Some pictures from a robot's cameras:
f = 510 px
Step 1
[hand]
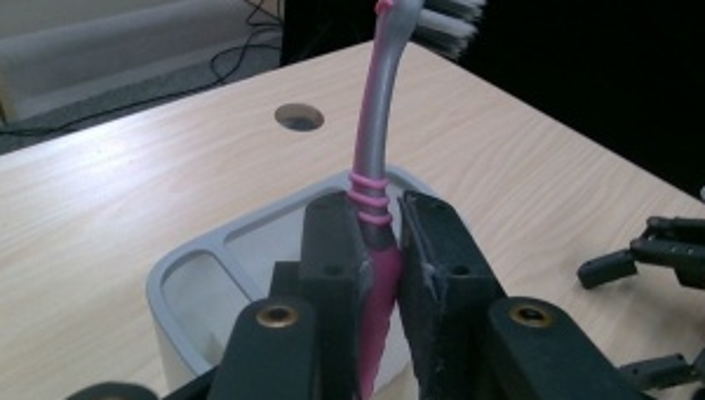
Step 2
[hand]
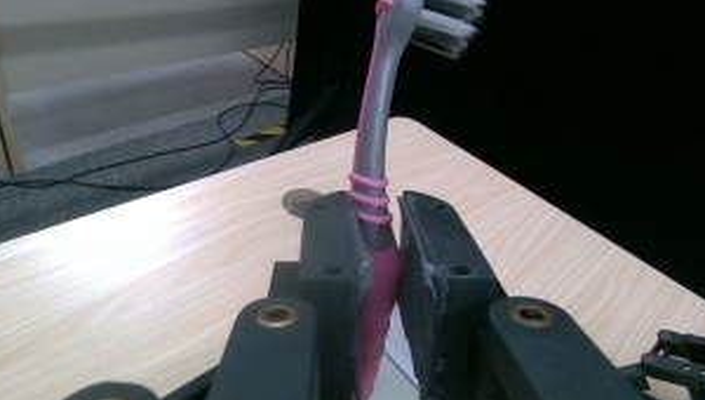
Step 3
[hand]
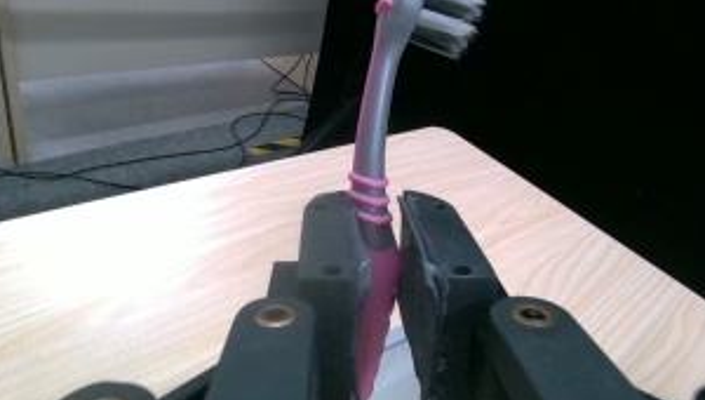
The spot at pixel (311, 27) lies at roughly 1.85 m from the camera.
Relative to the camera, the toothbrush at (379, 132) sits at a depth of 0.09 m.
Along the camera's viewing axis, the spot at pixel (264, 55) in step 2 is 2.28 m out.
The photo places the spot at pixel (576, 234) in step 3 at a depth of 0.52 m.
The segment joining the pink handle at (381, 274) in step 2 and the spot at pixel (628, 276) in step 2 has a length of 0.50 m.
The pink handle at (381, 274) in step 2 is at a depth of 0.10 m.
